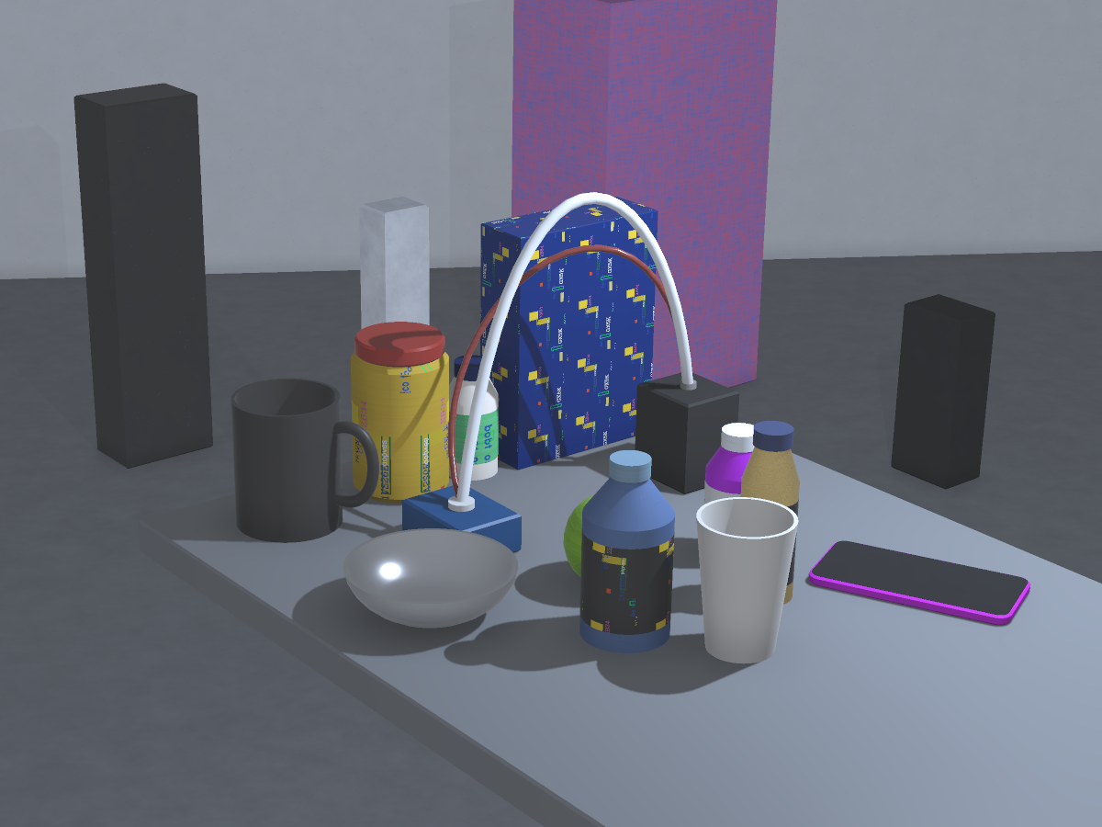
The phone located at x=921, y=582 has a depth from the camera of 5.3 feet.
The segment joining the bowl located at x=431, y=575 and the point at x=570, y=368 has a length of 1.0 feet.
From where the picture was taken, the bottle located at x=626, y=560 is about 4.8 feet away.
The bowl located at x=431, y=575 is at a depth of 5.2 feet.
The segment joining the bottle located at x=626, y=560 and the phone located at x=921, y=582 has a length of 0.9 feet.
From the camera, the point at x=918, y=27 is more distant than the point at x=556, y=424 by 11.0 feet.
